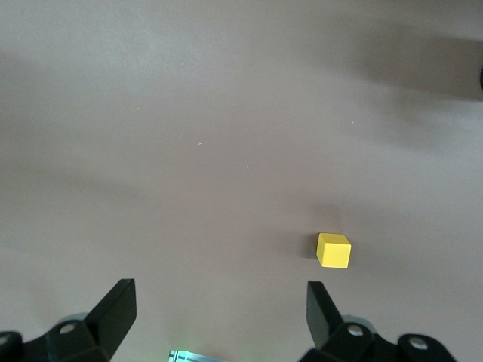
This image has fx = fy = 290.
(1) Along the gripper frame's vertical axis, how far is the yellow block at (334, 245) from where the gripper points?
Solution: Down by 10.3 cm.
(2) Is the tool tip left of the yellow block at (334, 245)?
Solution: Yes.
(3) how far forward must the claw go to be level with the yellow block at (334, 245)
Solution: Approximately 37.0 cm.
